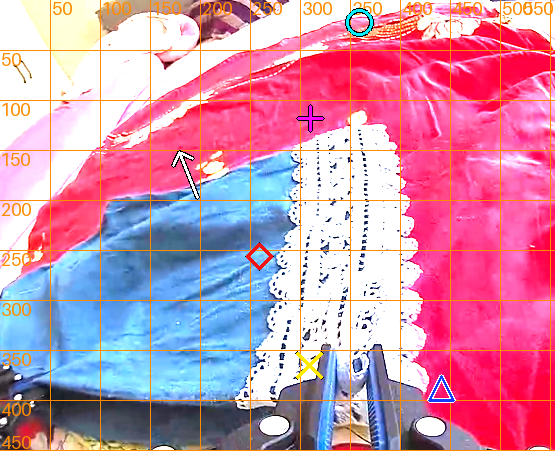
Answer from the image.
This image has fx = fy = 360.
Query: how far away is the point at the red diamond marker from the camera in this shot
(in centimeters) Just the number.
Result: 22.7
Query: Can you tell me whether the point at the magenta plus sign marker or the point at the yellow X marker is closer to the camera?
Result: point at the yellow X marker
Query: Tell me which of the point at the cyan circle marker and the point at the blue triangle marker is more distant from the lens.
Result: point at the cyan circle marker
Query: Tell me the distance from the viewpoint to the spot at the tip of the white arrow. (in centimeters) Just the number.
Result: 46.7
